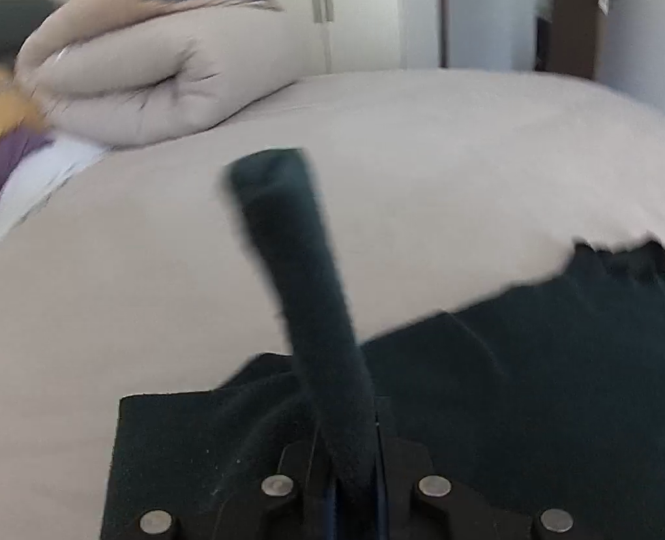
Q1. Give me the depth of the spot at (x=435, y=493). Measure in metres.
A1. Roughly 0.07 metres.

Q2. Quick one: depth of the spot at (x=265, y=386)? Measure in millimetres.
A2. About 215 millimetres.

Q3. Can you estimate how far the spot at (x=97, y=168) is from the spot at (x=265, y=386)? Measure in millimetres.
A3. Looks like 741 millimetres.

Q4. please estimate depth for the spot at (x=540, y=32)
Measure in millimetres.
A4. Somewhere near 3029 millimetres.

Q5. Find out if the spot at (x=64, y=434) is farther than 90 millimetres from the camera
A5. yes

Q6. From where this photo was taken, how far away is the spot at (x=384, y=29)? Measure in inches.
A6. Depth: 86 inches.

